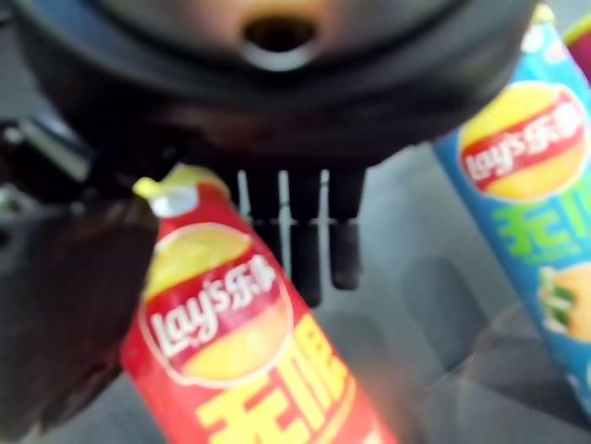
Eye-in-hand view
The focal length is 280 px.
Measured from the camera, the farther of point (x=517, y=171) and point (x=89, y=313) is point (x=517, y=171).
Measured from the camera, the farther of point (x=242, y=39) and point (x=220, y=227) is point (x=220, y=227).
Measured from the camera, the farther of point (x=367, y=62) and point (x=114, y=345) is point (x=114, y=345).
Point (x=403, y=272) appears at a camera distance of 24.1 cm.
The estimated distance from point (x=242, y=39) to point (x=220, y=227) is 5.4 cm.
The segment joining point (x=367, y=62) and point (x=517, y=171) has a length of 10.6 cm.
